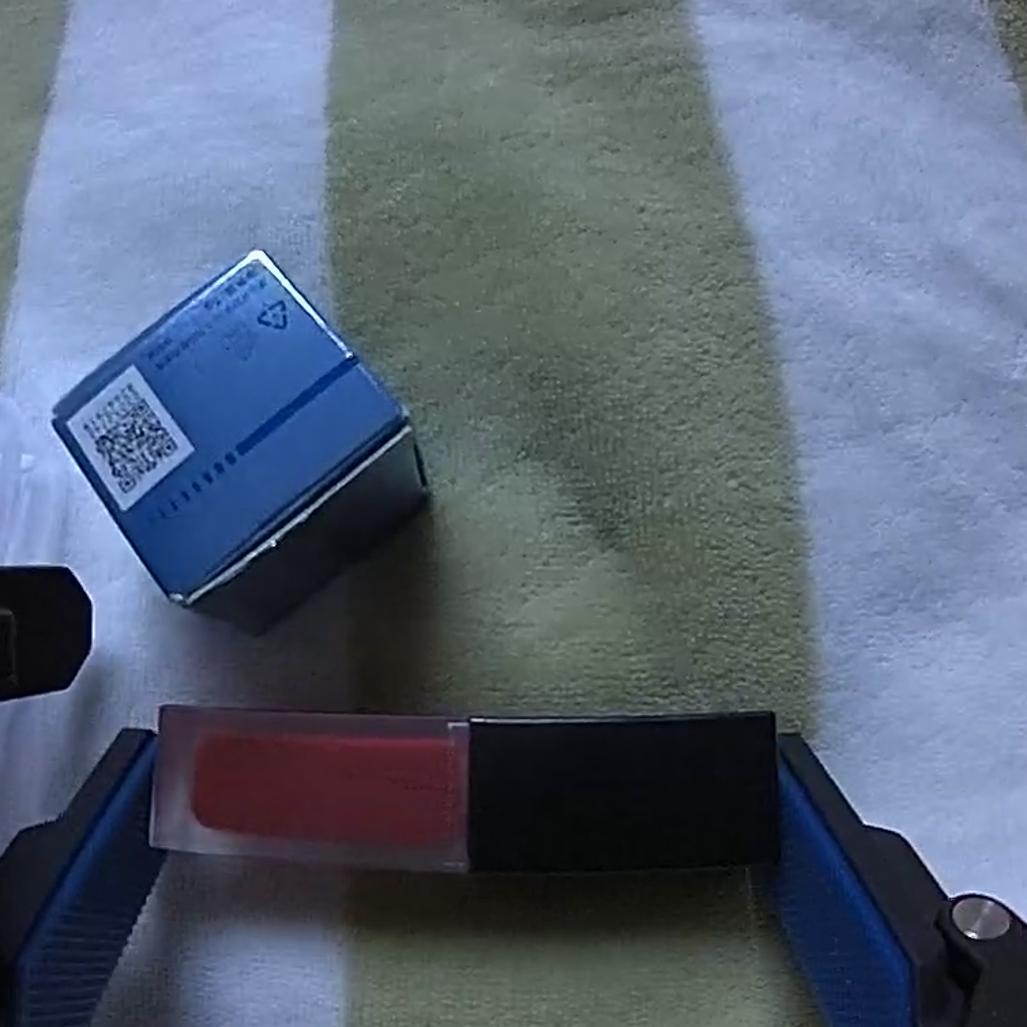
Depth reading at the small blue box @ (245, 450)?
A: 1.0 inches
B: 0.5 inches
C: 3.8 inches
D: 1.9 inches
C
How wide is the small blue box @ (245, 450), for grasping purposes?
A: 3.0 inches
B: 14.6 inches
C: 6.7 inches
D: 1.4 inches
D
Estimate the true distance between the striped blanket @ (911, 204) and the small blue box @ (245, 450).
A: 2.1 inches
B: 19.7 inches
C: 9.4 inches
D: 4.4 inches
D
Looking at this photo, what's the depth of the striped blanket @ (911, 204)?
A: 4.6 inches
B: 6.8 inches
A
